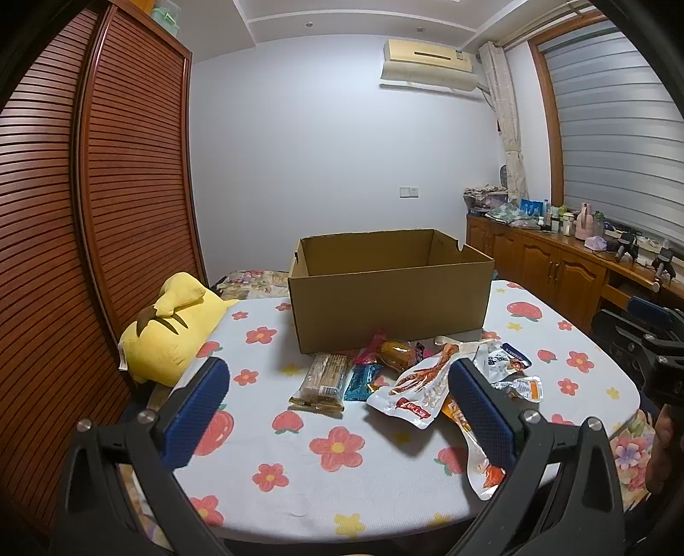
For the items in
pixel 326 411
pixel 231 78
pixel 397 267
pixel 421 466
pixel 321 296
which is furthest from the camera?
pixel 231 78

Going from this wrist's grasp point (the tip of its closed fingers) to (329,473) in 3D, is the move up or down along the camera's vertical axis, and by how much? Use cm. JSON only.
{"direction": "down", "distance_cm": 14.1}

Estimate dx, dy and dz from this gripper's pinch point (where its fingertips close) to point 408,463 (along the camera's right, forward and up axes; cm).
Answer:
(6.5, 7.0, -13.5)

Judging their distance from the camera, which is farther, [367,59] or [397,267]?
[367,59]

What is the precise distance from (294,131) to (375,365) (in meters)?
2.099

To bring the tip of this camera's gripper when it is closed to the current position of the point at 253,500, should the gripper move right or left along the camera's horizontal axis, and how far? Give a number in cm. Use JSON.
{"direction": "left", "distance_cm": 7.7}

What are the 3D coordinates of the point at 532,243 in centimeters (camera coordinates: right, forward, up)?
(125.4, 136.0, 26.1)

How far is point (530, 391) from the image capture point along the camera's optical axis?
23.3 centimetres

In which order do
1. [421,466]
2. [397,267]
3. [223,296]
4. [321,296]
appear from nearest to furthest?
[421,466] < [321,296] < [397,267] < [223,296]

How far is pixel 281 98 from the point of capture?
175.1cm

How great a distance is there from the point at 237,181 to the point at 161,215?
125.8 centimetres

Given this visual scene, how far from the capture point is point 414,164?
79.95 inches

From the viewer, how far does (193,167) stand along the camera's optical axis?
1895mm

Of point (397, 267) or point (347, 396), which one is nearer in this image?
point (347, 396)

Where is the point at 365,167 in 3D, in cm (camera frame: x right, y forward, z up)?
(21.1, 202.8, 96.6)

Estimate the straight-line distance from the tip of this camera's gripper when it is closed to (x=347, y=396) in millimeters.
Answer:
190

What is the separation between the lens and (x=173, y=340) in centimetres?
53.2

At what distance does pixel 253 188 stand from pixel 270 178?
17.0cm

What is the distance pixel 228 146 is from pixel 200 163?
0.295m

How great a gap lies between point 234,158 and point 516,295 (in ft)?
7.240

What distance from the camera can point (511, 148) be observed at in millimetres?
1633

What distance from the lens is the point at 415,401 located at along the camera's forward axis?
0.244 meters

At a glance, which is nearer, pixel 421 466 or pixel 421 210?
pixel 421 466

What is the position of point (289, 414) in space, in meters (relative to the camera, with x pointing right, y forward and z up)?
(-0.057, 0.270, -0.149)

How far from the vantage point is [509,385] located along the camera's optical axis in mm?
243

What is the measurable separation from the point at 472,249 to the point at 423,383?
26.1cm

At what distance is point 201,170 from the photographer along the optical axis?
191.6cm
